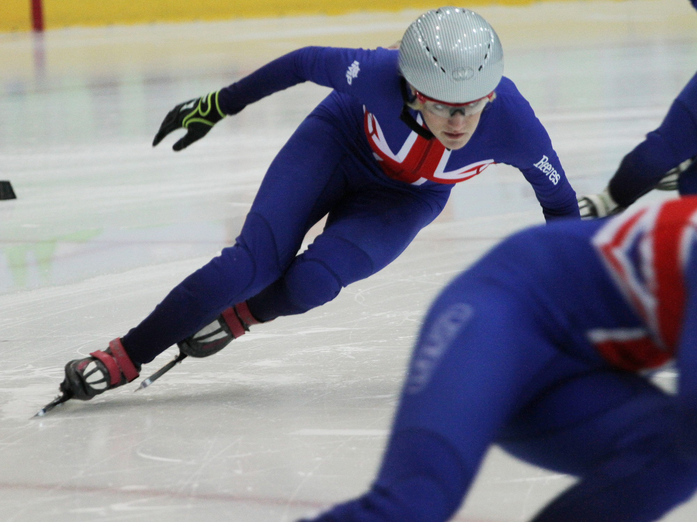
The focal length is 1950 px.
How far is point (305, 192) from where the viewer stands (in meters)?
4.93

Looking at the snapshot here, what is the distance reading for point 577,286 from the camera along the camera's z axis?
8.19 feet

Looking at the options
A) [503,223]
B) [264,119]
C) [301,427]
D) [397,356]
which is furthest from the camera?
[264,119]

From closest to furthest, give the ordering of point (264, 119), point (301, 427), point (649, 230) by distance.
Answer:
point (649, 230) → point (301, 427) → point (264, 119)

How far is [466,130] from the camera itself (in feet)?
14.8

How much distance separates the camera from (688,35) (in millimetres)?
22312

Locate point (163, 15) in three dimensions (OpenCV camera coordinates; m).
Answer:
(-2.91, -3.86, 30.64)

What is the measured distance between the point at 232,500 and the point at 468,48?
1.22 m

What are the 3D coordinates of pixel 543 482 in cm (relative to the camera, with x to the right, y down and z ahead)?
(38, 44, 384)

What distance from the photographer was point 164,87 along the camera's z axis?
16.9 meters

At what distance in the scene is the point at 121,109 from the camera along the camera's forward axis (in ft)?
49.4

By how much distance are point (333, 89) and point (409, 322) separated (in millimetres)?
1027

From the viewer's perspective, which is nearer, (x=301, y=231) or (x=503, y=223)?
(x=301, y=231)

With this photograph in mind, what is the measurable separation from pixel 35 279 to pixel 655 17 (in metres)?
21.9

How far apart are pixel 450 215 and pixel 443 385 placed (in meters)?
6.16

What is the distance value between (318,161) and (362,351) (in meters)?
0.66

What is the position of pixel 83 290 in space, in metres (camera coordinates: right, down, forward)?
(-0.92, 0.10, 6.75)

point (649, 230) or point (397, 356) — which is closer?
point (649, 230)

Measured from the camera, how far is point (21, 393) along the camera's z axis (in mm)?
5016

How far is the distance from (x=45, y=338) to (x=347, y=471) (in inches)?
79.1

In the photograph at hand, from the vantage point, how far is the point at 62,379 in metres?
5.20

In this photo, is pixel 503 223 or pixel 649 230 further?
pixel 503 223

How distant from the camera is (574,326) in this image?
8.32 ft
